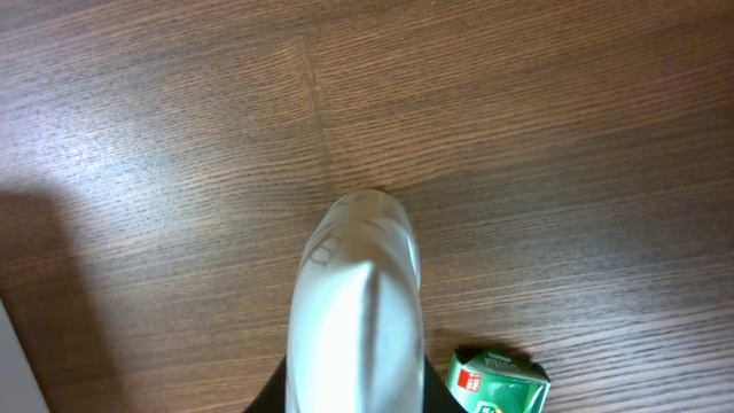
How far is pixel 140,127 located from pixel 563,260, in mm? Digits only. 280
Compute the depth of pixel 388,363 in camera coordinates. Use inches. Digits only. 2.6
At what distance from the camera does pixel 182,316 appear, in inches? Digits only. 9.9
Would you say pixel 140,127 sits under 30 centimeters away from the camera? yes
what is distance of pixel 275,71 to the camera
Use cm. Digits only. 22.5
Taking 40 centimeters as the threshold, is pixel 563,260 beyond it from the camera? no
